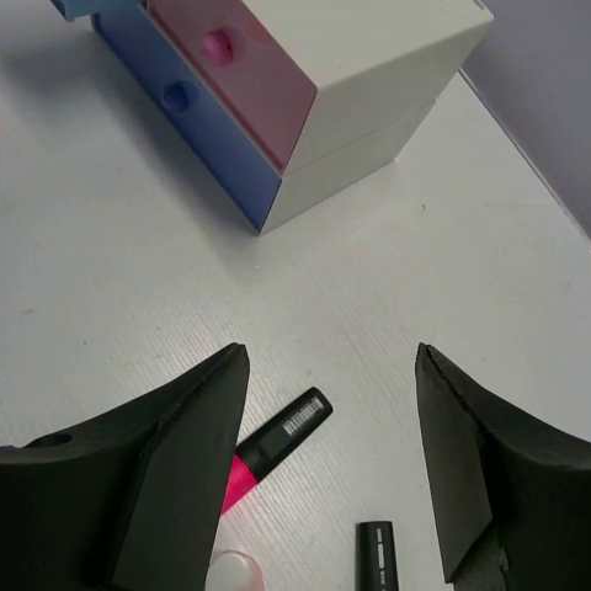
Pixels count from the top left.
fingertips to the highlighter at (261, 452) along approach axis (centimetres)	3.9
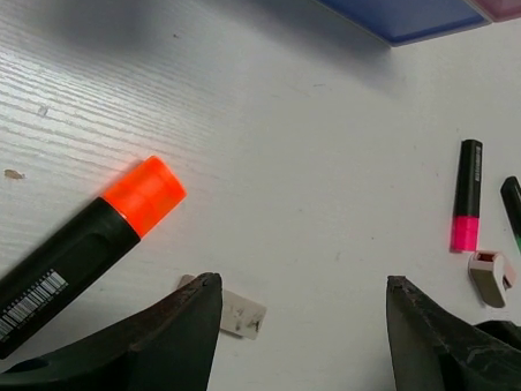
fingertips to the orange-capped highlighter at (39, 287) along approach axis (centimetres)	1.7
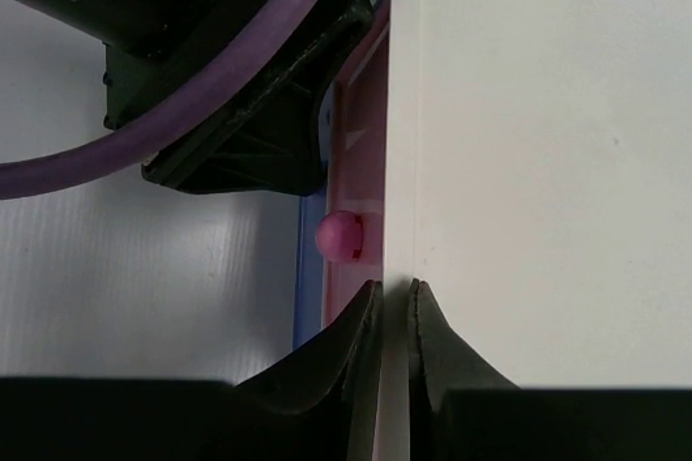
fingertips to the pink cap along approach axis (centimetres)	3.2
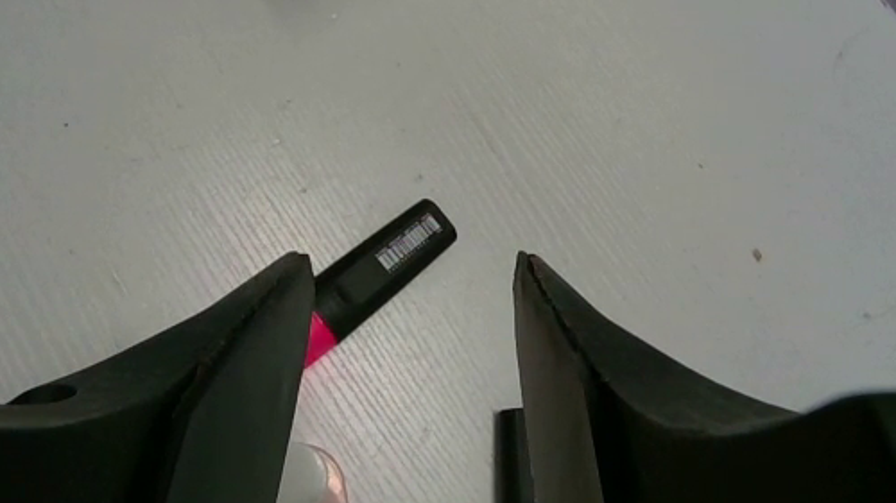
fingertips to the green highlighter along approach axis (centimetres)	0.9
